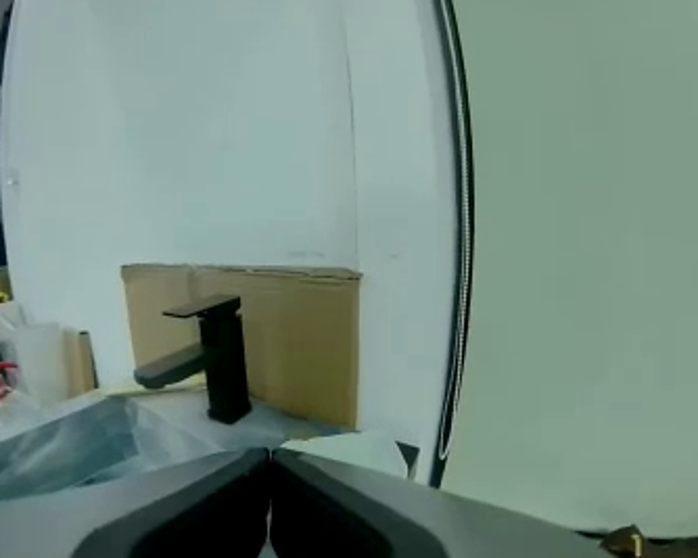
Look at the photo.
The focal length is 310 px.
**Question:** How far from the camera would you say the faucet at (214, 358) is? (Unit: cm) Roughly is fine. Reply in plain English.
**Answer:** From where the picture was taken, the faucet at (214, 358) is about 37 centimetres away.

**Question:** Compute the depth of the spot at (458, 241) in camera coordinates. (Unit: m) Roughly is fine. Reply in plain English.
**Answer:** The spot at (458, 241) has a depth from the camera of 0.50 metres.

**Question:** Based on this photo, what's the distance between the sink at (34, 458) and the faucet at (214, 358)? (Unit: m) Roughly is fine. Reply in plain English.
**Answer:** As the crow flies, the sink at (34, 458) to the faucet at (214, 358) is 0.34 metres.

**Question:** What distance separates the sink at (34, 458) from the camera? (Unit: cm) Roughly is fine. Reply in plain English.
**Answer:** Measured from the camera, the sink at (34, 458) is 28 centimetres away.

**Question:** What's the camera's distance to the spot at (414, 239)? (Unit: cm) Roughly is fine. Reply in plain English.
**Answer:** In camera coordinates, the spot at (414, 239) has a depth of 37 centimetres.

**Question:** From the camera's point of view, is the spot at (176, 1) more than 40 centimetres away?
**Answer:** Yes.

